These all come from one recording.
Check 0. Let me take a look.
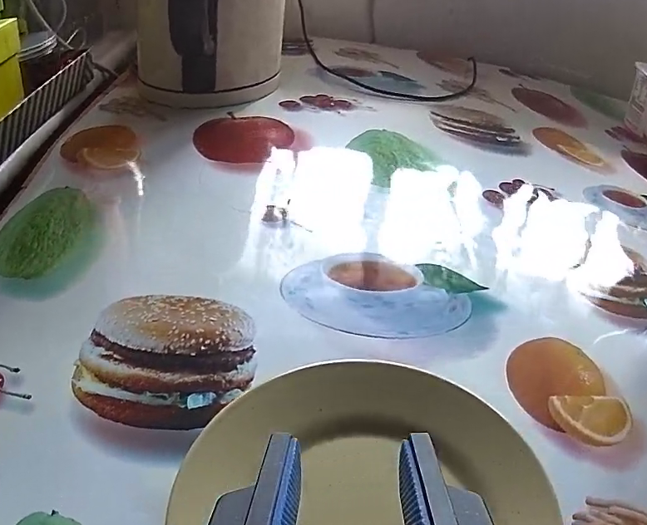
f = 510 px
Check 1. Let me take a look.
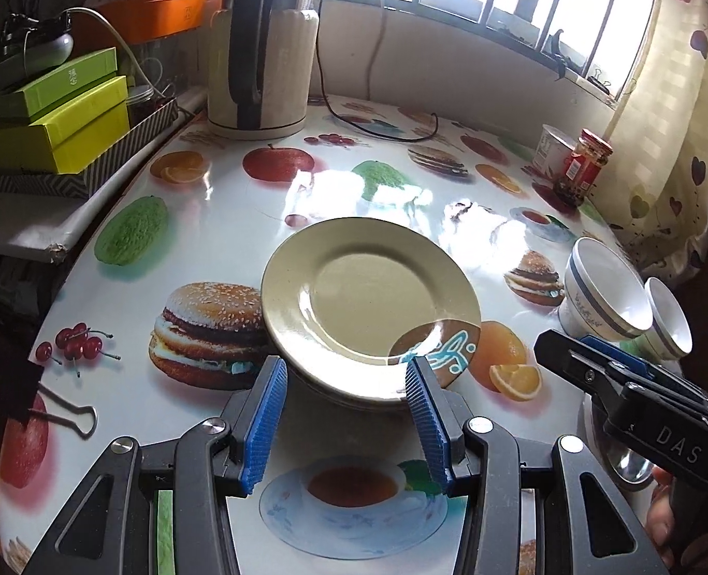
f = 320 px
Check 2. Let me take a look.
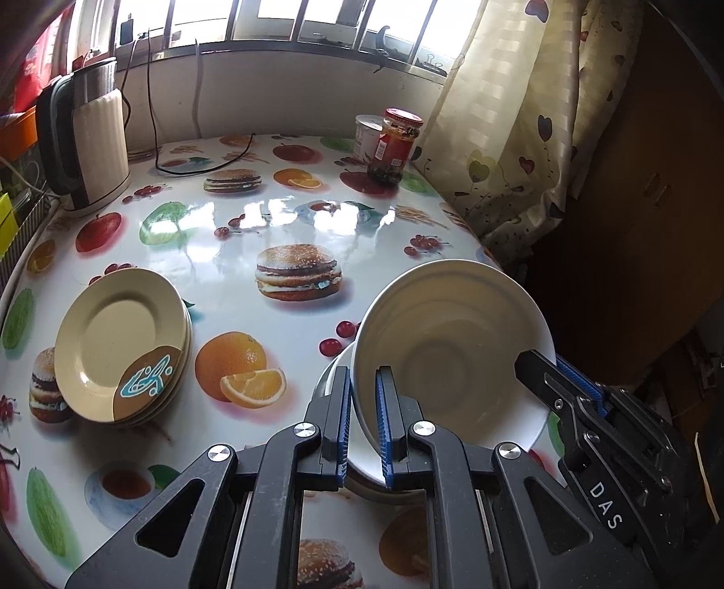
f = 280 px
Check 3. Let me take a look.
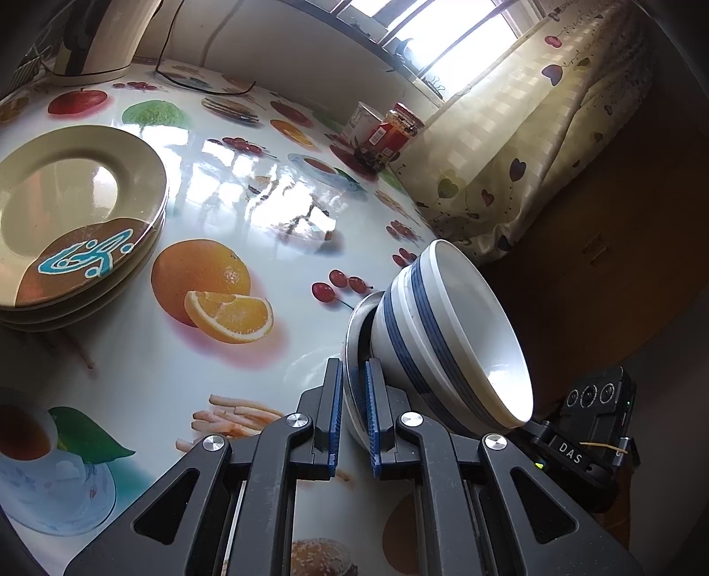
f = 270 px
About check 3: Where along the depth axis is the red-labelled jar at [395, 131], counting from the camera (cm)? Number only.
39.6
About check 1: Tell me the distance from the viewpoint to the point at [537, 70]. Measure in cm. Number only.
47.3
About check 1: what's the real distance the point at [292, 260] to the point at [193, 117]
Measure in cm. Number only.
42.1
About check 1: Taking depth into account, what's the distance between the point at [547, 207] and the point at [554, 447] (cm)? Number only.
46.8
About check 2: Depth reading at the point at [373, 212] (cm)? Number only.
40.0
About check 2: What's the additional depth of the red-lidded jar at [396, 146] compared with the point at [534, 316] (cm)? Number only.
26.7
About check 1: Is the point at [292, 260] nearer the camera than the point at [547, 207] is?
Yes
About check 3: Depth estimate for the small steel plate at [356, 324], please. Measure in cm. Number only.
13.4
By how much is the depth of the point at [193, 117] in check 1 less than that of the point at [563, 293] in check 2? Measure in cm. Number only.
38.1
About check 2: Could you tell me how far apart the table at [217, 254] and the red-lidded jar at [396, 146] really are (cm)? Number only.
32.5
